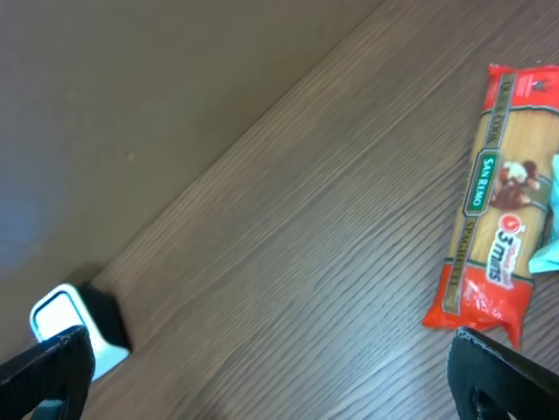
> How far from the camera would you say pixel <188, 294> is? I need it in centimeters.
It's about 54.0 centimeters away.
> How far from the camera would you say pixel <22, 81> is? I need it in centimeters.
It's about 37.0 centimeters away.
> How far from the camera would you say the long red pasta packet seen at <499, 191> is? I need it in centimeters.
It's about 38.6 centimeters away.
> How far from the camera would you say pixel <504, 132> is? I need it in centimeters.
It's about 40.9 centimeters away.
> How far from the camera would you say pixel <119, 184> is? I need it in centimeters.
It's about 52.5 centimeters away.
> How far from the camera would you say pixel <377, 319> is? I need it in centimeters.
It's about 43.1 centimeters away.
